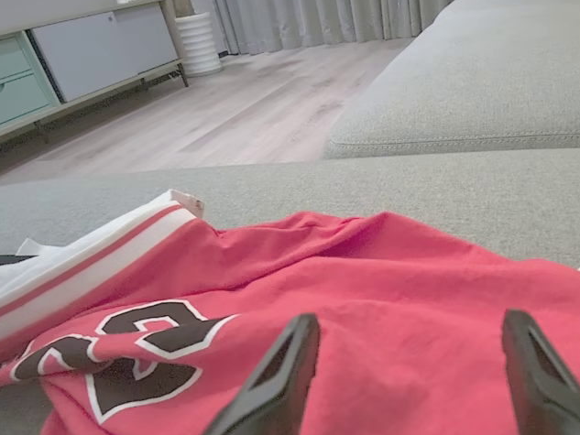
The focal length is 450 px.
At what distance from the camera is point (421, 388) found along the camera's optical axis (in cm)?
14.6

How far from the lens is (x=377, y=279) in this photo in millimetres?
204

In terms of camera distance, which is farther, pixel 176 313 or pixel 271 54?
pixel 271 54

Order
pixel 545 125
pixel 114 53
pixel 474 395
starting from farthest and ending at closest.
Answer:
1. pixel 114 53
2. pixel 545 125
3. pixel 474 395

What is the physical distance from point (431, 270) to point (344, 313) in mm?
46

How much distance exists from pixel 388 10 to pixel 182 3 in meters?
1.40

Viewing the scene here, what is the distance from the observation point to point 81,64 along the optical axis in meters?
2.54

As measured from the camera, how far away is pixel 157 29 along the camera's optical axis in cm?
300.1

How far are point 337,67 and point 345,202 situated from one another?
9.000 feet

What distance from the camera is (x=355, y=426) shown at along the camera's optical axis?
0.421ft

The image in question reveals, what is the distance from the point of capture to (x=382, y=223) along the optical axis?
0.23m

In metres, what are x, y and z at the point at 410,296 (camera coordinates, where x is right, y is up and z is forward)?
(0.053, -0.034, 0.193)

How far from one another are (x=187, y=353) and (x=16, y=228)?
31.7 cm

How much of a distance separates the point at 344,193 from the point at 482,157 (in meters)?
0.13

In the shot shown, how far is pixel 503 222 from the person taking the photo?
0.25m

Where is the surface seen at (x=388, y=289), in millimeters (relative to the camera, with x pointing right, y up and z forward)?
(43, -32, 200)

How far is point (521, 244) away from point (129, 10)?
9.754 ft

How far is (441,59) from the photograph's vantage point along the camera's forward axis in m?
0.79

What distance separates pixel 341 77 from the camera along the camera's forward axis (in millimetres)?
2643

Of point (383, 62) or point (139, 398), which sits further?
point (383, 62)

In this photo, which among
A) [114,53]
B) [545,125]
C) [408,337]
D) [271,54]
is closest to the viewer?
[408,337]

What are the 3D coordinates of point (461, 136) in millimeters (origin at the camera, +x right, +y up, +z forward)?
(205, 100, 535)
